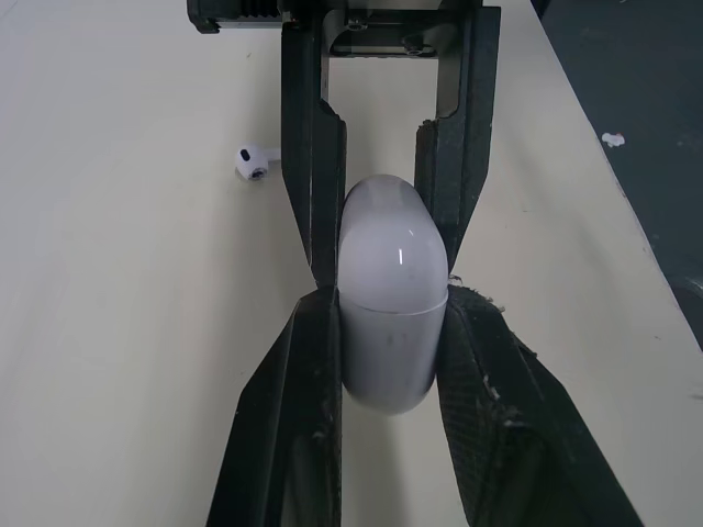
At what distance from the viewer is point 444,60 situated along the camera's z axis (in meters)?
0.114

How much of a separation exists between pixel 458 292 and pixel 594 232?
0.510 feet

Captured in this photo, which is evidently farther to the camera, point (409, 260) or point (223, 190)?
point (223, 190)

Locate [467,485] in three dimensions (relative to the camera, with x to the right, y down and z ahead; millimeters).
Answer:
(18, 36, 70)

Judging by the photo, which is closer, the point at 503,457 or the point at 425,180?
the point at 503,457

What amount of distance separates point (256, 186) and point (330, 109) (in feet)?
0.398

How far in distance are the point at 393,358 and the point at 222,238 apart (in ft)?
0.467

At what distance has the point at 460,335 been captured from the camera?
0.072 meters

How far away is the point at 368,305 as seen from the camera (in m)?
0.076

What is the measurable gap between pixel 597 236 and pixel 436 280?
162mm

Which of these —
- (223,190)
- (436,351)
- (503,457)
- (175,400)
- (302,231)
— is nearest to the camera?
(503,457)

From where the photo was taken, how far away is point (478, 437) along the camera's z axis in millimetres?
65

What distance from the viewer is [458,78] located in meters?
0.100

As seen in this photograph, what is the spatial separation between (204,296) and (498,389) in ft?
0.480

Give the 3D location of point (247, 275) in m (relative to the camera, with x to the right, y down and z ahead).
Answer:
(-0.046, 0.004, 0.189)

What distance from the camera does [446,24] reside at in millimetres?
105

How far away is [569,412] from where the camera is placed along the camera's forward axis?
61mm

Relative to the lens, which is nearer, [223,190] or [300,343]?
[300,343]

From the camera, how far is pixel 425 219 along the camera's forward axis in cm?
8.5

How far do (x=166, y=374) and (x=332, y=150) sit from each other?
0.114m

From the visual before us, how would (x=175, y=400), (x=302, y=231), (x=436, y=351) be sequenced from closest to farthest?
(x=436, y=351), (x=302, y=231), (x=175, y=400)

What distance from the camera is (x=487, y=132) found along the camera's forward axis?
100 mm

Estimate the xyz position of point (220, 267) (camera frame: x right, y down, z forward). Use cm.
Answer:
(-5.9, 0.1, 19.1)
